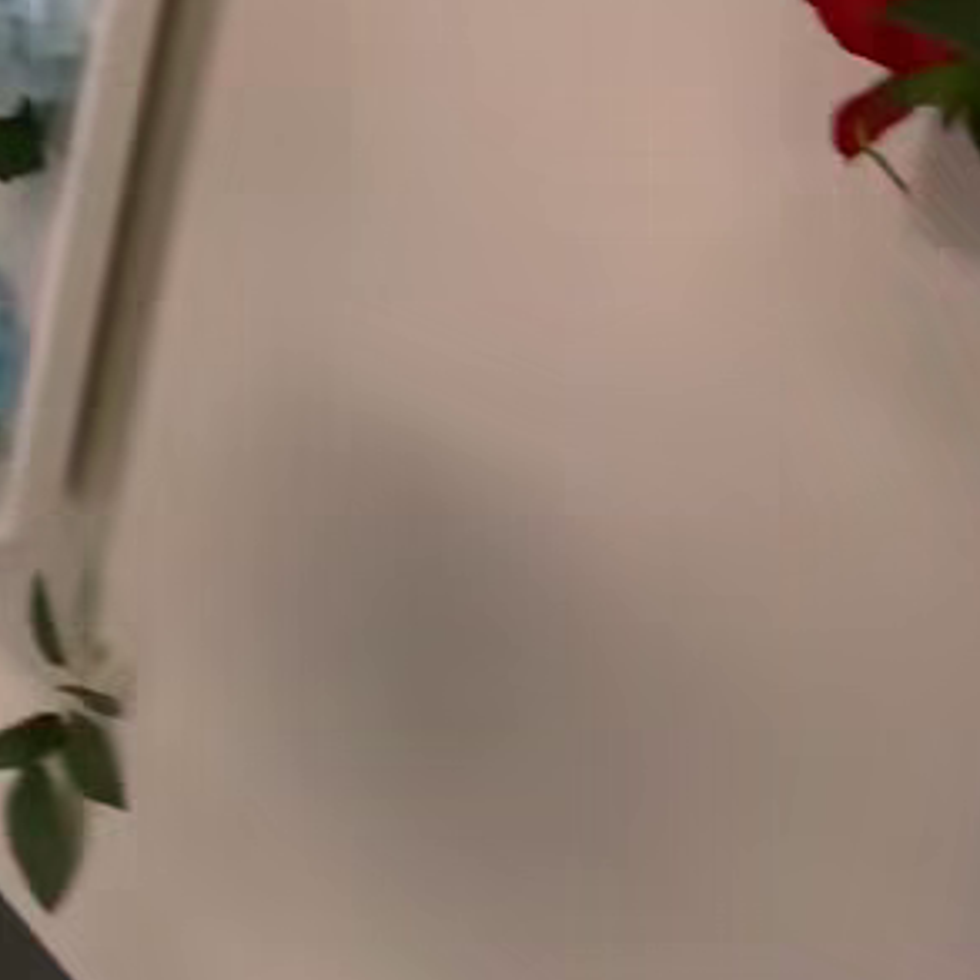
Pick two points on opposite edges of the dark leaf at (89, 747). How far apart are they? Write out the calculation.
Physical size ≈ 4.1 cm
Opposite edges: (83, 717), (100, 803)
Apparent size = sqrt((100 - 83)^2 + (803 - 717)^2) = 88 px
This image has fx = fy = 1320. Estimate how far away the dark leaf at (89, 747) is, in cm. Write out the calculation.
Distance = focal length * physical size / apparent size = 1320 * 4.1 / 88 = 61.5 cm
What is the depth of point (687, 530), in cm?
36.7
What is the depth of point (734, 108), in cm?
36.1
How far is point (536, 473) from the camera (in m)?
0.411
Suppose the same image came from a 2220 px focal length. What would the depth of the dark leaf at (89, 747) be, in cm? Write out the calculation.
Distance = focal length * physical size / apparent size = 2220 * 4.1 / 88 = 103.4 cm
